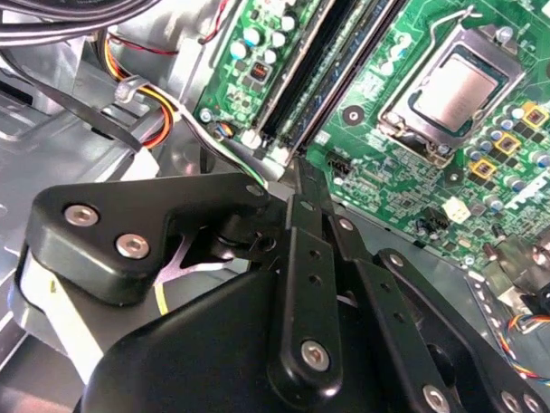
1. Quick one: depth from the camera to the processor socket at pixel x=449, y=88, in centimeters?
~18.7 cm
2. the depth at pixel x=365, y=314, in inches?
~3.4 in
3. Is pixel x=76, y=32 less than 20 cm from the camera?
Yes
